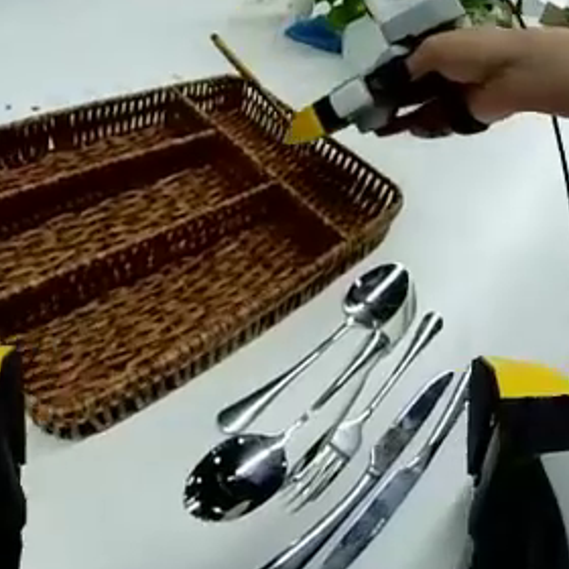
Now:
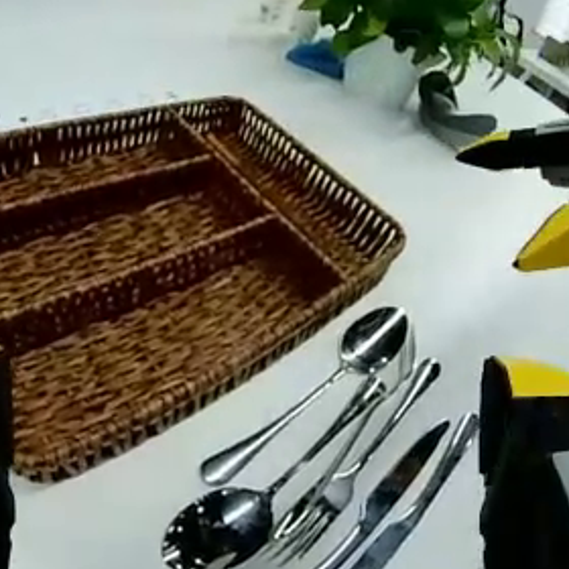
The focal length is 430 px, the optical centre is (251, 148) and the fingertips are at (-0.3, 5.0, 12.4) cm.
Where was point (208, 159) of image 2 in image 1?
[212, 133]
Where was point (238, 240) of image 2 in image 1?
[244, 206]
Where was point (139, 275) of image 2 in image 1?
[153, 241]
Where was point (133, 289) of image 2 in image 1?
[148, 256]
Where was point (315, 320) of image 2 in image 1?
[319, 276]
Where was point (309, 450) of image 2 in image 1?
[318, 399]
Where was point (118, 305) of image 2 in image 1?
[135, 272]
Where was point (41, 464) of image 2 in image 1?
[70, 415]
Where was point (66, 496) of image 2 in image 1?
[91, 451]
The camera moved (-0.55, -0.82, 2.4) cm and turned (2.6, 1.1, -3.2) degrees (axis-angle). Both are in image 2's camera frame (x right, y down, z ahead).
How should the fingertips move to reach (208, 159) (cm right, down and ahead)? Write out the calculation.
Same point in image 1: (212, 133)
Lens distortion: small
With the camera's turn undone = (212, 133) rotated by (-2.6, -1.1, 3.2) degrees = (204, 150)
Parallax in y = 150 - 159 = -9 px, too small to triangulate
Estimated depth ≈ 37.8 cm
Right of the camera = (x - centre x) · depth / focal length = (208 - 251) · 37.8 / 430 = -3.8 cm
Down from the camera = (y - centre y) · depth / focal length = (159 - 148) · 37.8 / 430 = 1.0 cm
Offset = (right, down, depth) - fingertips = (-3.8, 1.0, 37.8) - (-0.3, 5.0, 12.4) = (-3.5, -4.0, 25.4) cm
Between the fingers? no
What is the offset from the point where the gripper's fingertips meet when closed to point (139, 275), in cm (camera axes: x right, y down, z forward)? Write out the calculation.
Same point in image 1: (153, 241)
Lens distortion: too large to triangulate
Estimated depth ≈ 25.8 cm
Right of the camera ≈ -7.1 cm
Down from the camera ≈ 8.0 cm
Offset = (right, down, depth) - fingertips = (-7.1, 8.0, 25.8) - (-0.3, 5.0, 12.4) = (-6.8, 3.0, 13.4) cm
Between the fingers? no
